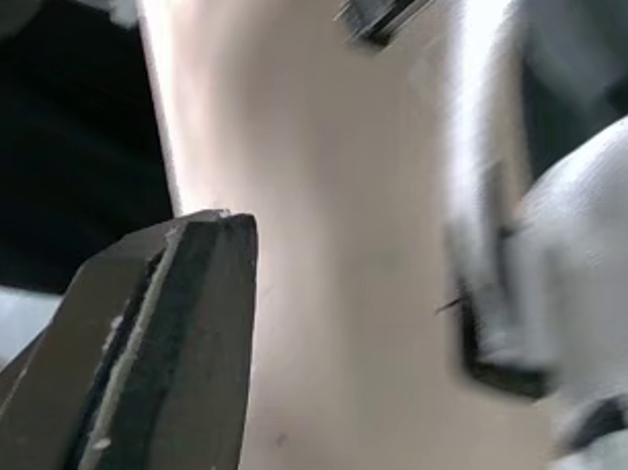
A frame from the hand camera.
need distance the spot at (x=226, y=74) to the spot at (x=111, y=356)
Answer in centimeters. ~17.3cm
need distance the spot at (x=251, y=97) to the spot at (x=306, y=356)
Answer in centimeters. ~7.5cm
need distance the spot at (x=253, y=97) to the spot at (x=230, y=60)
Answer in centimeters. ~1.9cm
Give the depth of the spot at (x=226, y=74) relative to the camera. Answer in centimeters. 23.1cm or so.
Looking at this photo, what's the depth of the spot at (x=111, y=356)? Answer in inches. About 2.7in.
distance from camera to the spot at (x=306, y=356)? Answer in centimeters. Close to 18.2cm.
